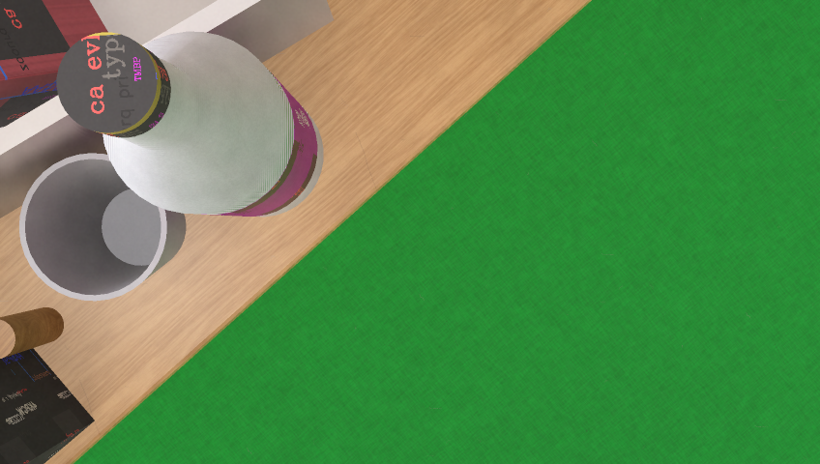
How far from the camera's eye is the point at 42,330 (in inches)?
21.91

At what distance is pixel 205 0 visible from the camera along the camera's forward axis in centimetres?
58.7

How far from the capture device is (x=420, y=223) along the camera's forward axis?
1519 mm

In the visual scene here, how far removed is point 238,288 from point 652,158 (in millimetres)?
1056

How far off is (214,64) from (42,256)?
0.195 metres

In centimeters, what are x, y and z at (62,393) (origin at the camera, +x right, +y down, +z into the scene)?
(-20.7, 9.7, 57.9)

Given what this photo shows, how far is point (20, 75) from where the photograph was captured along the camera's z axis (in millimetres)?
489

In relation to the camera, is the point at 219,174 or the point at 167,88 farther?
the point at 219,174

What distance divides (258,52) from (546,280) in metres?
1.020

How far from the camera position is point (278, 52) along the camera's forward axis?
0.590 meters

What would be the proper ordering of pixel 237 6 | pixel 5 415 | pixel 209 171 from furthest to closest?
1. pixel 5 415
2. pixel 237 6
3. pixel 209 171

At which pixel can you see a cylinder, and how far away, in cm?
(29,330), 53.9 cm

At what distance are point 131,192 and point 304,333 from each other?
951 mm

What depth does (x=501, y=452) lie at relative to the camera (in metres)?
1.522

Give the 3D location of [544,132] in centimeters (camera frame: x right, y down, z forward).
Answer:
(21.1, -15.5, 151.8)

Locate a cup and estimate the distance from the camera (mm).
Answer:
[94, 230], 577 mm

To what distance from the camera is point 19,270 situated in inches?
23.28

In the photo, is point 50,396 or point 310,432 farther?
point 310,432

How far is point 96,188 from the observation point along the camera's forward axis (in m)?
0.556
